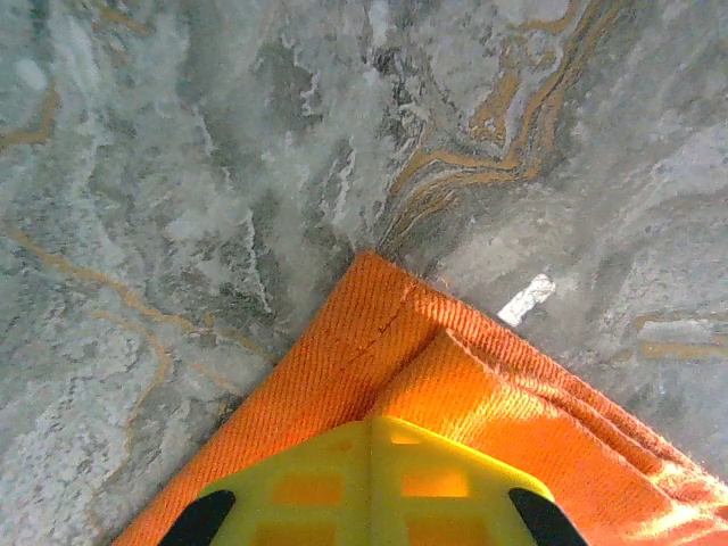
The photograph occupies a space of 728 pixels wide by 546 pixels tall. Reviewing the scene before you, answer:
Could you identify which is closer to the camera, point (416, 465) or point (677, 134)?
point (416, 465)

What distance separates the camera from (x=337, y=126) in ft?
0.283

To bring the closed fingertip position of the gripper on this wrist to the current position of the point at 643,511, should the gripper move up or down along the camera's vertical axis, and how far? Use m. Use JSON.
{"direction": "down", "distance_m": 0.023}

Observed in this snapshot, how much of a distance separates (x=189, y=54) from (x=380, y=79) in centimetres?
3.5

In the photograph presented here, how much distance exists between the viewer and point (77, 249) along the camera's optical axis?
0.091 meters

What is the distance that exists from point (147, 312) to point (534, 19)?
0.322ft

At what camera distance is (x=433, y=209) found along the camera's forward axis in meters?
0.094

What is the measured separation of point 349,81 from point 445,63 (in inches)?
0.73

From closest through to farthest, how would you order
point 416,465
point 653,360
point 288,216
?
point 416,465 < point 288,216 < point 653,360

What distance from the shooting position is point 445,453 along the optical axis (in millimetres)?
74

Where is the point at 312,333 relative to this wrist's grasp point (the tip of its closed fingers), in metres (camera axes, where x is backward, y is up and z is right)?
(-0.003, 0.022, -0.013)

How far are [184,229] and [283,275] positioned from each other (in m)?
0.022

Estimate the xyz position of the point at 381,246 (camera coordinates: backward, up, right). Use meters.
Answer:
(-0.096, 0.006, 0.003)

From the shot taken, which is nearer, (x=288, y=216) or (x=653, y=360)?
(x=288, y=216)

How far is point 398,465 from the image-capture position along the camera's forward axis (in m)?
0.071

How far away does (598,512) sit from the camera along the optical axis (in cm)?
10.8

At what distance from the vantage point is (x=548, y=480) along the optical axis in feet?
0.344

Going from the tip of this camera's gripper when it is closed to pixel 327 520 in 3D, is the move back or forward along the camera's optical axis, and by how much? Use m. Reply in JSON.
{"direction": "back", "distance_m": 0.035}

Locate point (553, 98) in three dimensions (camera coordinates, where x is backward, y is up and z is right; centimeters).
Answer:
(-8.8, 3.5, 3.7)

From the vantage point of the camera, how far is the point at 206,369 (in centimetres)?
10.3

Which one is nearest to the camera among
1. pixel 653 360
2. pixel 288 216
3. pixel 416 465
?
pixel 416 465

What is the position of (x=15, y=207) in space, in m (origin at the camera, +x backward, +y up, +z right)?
(-0.087, 0.013, -0.069)

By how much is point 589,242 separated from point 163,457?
115mm

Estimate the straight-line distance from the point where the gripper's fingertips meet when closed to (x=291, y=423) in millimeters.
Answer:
18

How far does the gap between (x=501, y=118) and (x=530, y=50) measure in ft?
0.043

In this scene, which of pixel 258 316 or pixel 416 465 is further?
pixel 258 316

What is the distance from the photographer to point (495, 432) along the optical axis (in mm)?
95
